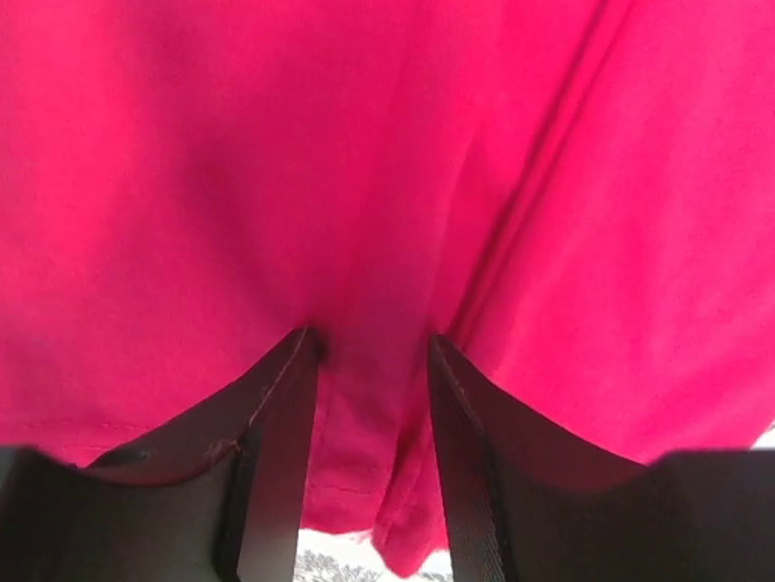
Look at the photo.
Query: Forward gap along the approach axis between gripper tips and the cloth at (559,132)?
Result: 19 millimeters.
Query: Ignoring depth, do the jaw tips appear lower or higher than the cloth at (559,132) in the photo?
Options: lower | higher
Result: lower
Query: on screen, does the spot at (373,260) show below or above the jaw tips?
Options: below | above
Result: above
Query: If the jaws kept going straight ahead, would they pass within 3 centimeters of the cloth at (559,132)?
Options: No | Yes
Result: No
